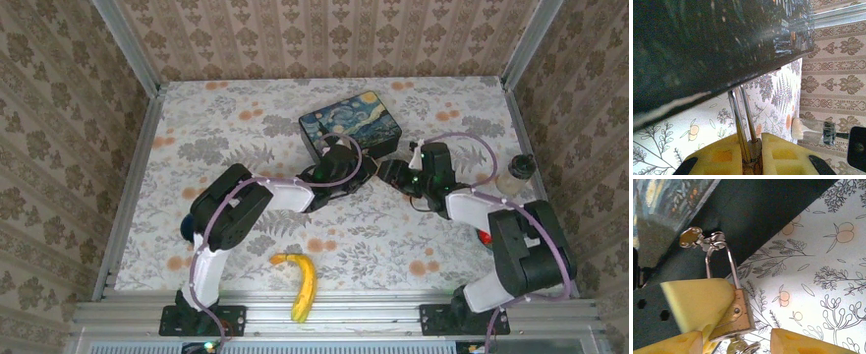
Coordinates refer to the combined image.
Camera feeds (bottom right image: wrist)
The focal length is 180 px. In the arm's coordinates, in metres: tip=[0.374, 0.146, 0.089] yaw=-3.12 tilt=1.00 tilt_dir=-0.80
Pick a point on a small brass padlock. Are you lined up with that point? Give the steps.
Small brass padlock: pixel (734, 313)
Going straight down, the gripper lands at: (750, 336)
Offset right in the picture ≈ -0.008 m
Offset up in the picture ≈ 0.012 m
Picture right, in the arm's axes = (cos(yaw), sin(yaw)) = (cos(-3.12), sin(-3.12)) = (-1.000, -0.022)
Picture up, in the arm's axes = (-sin(yaw), cos(yaw)) = (0.022, -1.000)
Move = offset right * picture right + offset up * picture up = -0.008 * (-1.000, -0.022) + 0.012 * (0.022, -1.000) = (0.008, -0.012) m
Goal = tip + move = (0.374, 0.146) + (0.008, -0.012) = (0.382, 0.134) m
Distance to move = sqrt(0.008^2 + (-0.012)^2) = 0.014 m
Lined up (within 0.02 m)? 0.014 < 0.02, so yes
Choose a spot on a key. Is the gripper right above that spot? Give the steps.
Key: pixel (739, 350)
Going straight down, the gripper lands at: (750, 336)
Offset right in the picture ≈ -0.007 m
Offset up in the picture ≈ -0.008 m
Picture right, in the arm's axes = (cos(yaw), sin(yaw)) = (cos(-3.12), sin(-3.12)) = (-1.000, -0.022)
Picture up, in the arm's axes = (-sin(yaw), cos(yaw)) = (0.022, -1.000)
Move = offset right * picture right + offset up * picture up = -0.007 * (-1.000, -0.022) + (-0.008) * (0.022, -1.000) = (0.007, 0.008) m
Goal = tip + move = (0.374, 0.146) + (0.007, 0.008) = (0.381, 0.154) m
Distance to move = sqrt(0.007^2 + 0.008^2) = 0.011 m
Lined up (within 0.02 m)? 0.011 < 0.02, so yes
